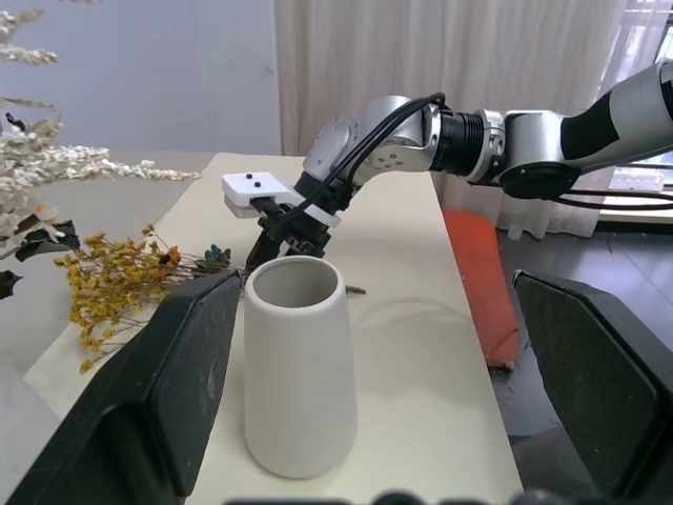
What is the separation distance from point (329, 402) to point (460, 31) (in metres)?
1.233

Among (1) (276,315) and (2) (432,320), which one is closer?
(1) (276,315)

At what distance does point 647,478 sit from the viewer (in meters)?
0.063

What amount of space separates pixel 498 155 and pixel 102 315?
38.7 centimetres

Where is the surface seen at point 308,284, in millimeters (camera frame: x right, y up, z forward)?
(-18, -18, 261)

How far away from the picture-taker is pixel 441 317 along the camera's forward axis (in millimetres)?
407

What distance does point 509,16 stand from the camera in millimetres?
1150

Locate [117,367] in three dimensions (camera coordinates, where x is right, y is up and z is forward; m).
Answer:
(-0.034, -0.017, 0.063)

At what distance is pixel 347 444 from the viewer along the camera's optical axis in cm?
28.8

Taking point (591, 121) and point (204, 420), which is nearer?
point (204, 420)

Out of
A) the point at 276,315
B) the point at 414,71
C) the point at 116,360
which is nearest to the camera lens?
the point at 116,360

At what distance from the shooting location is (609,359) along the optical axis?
69 millimetres

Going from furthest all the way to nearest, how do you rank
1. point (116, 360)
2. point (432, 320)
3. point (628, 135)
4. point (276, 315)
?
1. point (432, 320)
2. point (628, 135)
3. point (276, 315)
4. point (116, 360)

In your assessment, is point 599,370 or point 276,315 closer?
point 599,370

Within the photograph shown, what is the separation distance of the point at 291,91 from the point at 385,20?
343mm

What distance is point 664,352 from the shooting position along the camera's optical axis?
0.064 meters

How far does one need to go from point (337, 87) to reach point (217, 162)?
0.695 m

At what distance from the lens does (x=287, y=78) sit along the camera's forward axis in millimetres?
1270

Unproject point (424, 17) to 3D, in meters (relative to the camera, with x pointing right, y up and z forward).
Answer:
(0.247, 0.672, 1.154)

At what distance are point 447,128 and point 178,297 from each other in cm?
33.4

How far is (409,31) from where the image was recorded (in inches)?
46.28

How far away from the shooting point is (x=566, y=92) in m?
1.244

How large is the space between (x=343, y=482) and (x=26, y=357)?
0.957ft
